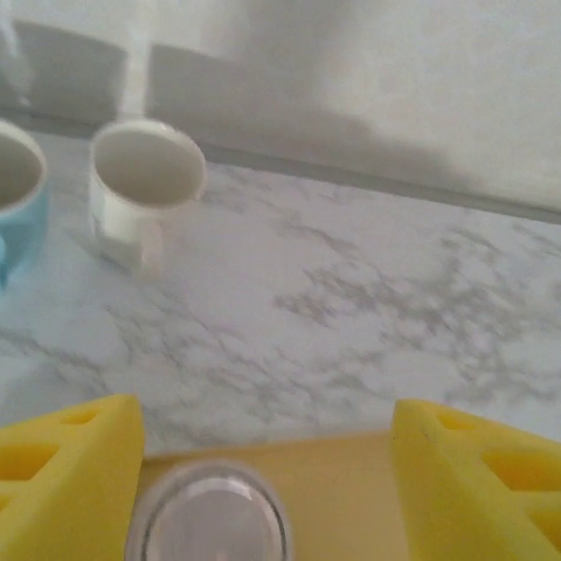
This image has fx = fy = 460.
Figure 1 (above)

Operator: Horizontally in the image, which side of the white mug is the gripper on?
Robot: Right
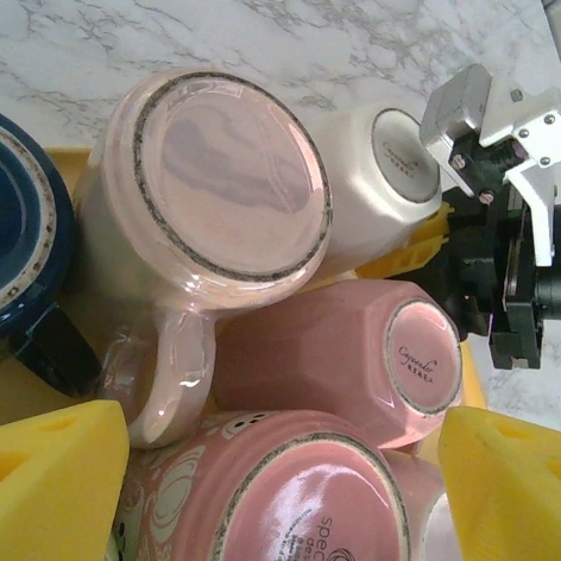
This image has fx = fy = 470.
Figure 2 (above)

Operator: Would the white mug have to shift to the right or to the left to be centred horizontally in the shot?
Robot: Left
